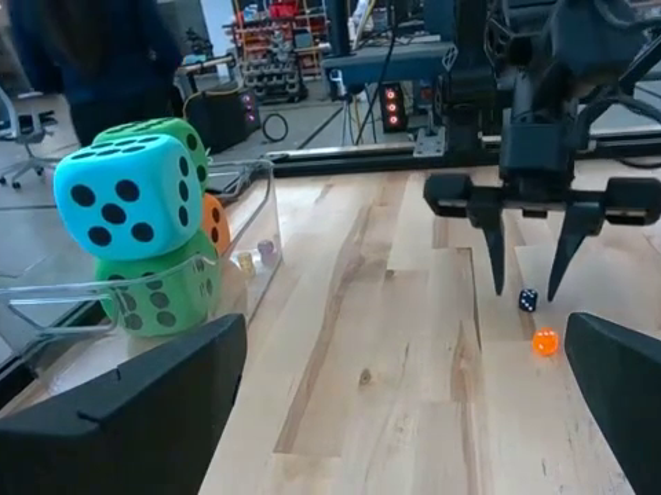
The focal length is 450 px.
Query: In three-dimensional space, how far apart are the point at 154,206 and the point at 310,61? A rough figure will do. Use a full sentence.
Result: The distance separating the point at 154,206 and the point at 310,61 is roughly 471 centimetres.
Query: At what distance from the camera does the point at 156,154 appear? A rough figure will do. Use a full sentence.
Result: In this image, the depth of the point at 156,154 is roughly 33 centimetres.
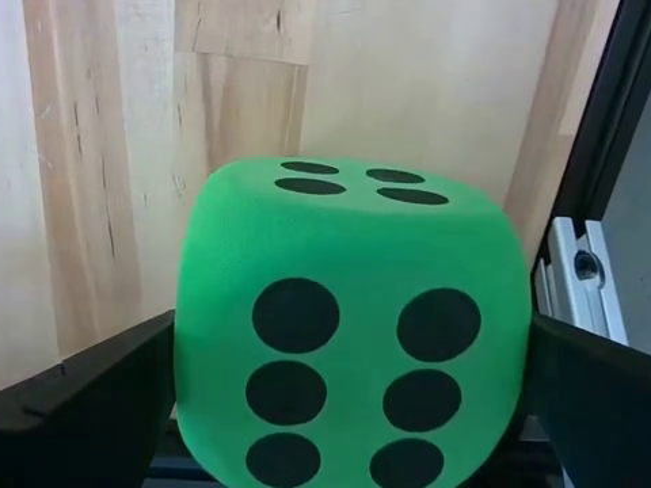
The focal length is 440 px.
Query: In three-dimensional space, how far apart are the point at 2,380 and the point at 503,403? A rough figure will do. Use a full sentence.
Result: The distance separating the point at 2,380 and the point at 503,403 is roughly 20 centimetres.
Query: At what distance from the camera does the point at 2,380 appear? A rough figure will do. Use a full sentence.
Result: In this image, the depth of the point at 2,380 is roughly 18 centimetres.
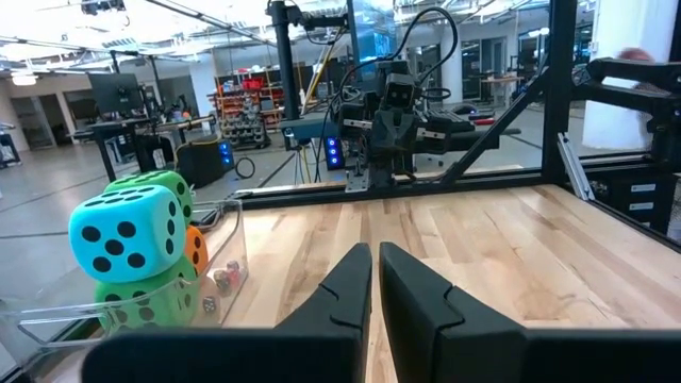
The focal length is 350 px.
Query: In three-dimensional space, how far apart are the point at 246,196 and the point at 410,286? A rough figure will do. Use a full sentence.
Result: The distance separating the point at 246,196 and the point at 410,286 is roughly 81 centimetres.
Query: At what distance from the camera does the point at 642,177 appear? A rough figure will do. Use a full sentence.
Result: In this image, the depth of the point at 642,177 is roughly 71 centimetres.
